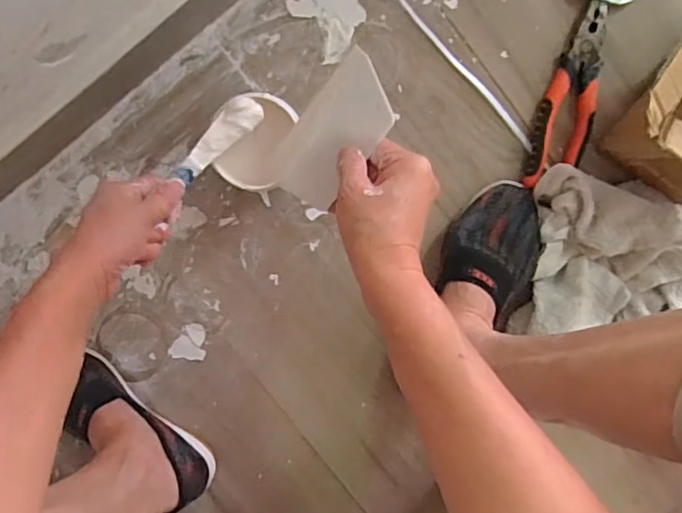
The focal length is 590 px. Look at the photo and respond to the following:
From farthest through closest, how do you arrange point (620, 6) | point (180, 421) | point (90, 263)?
point (180, 421), point (620, 6), point (90, 263)

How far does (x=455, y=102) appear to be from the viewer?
1.999 feet

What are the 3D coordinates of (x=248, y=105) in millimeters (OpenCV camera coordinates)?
(-78, -127, 486)

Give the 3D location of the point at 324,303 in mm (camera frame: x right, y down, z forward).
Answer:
(-19, 52, 657)

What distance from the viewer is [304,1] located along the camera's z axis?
1.932ft

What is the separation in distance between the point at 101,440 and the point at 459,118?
1.638 ft

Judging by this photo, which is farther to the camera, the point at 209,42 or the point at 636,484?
the point at 636,484

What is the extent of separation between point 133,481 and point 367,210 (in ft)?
1.238

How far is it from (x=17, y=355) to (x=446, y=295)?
38.2 cm

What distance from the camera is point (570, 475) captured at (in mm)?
324

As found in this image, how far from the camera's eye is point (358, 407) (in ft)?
2.237

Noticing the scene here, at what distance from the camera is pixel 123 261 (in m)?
0.421

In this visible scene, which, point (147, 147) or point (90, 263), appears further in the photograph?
point (147, 147)

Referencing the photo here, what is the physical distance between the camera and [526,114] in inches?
24.05

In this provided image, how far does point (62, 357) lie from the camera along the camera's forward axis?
1.222 feet

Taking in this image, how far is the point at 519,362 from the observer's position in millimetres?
489

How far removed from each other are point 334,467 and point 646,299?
38.4cm

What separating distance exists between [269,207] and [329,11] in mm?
213

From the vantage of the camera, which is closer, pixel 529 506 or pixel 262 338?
pixel 529 506

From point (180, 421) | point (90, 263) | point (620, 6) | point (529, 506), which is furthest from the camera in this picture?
point (180, 421)

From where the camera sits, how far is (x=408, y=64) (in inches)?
23.54

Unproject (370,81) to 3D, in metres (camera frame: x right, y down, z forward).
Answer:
(0.023, -0.134, 0.445)

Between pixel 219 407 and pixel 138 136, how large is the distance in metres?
0.320
